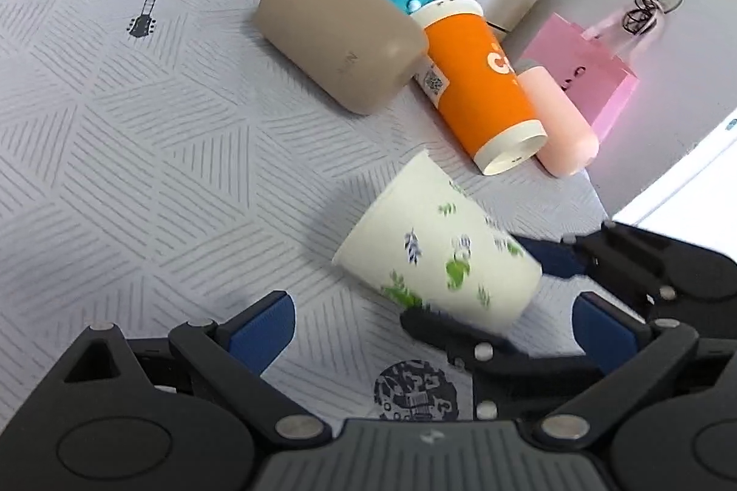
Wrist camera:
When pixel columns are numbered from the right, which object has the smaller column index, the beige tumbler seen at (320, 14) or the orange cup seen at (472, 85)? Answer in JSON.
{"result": "the orange cup"}
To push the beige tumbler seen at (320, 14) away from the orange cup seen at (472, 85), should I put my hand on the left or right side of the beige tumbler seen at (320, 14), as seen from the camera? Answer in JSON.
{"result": "right"}
